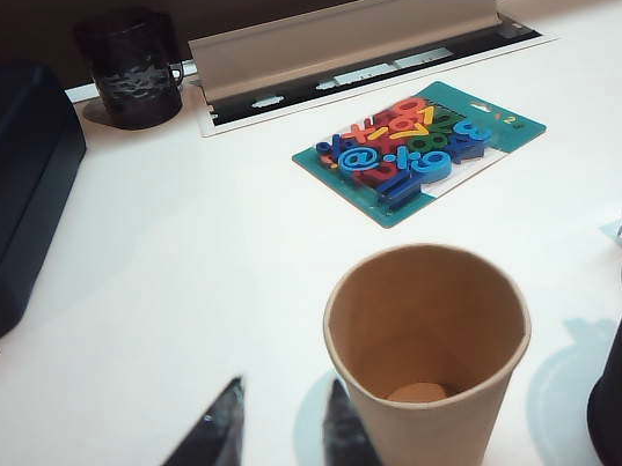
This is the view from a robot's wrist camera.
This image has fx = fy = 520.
1. Euclidean distance, fingertips → the paper cup, in m?
0.160 m
2. The number puzzle board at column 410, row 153: left or right of the hand?
Right
3. Tell me the along-axis distance from the gripper's tips to the number puzzle board. (in m)
0.320 m
